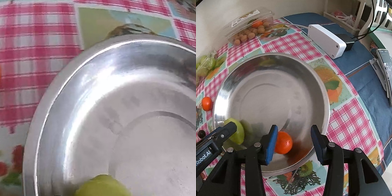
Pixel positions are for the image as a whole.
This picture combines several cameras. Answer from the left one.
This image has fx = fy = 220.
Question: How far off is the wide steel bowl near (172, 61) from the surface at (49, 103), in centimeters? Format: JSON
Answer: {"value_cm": 11.9}

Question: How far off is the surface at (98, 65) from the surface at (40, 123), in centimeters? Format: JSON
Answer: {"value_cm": 6.3}

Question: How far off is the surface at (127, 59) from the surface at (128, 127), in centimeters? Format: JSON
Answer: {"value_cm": 5.5}

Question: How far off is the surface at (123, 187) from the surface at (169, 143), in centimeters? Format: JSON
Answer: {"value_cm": 7.2}

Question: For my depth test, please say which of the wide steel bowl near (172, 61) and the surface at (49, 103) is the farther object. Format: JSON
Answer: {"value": "wide steel bowl near (172, 61)"}

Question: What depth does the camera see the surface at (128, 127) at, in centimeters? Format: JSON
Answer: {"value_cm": 16.9}

